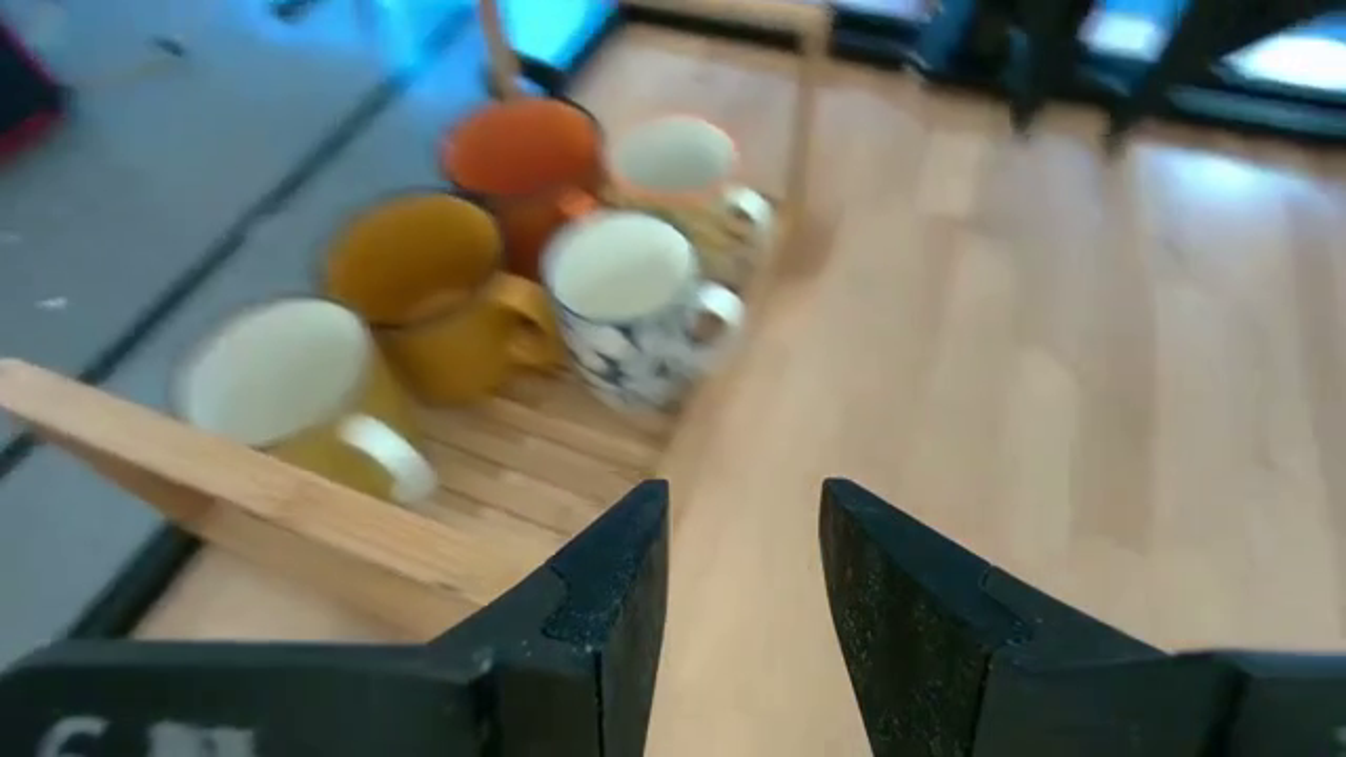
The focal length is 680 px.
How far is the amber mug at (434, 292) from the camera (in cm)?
42.8
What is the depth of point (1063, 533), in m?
0.402
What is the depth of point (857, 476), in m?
0.427
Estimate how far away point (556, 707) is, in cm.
4.6
